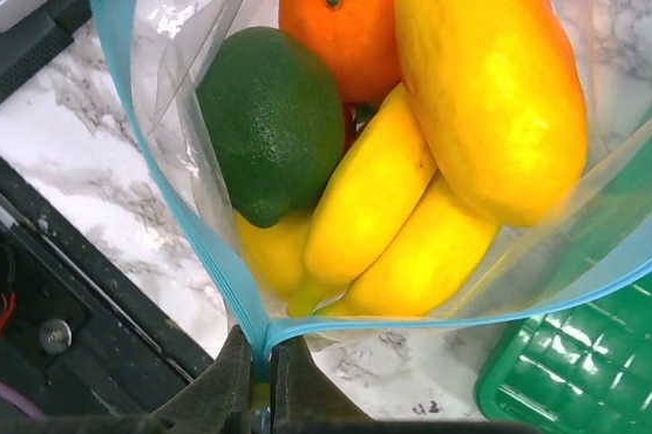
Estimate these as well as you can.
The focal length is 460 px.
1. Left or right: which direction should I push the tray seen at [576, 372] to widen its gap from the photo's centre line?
Right
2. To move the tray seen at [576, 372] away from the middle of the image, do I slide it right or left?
Right
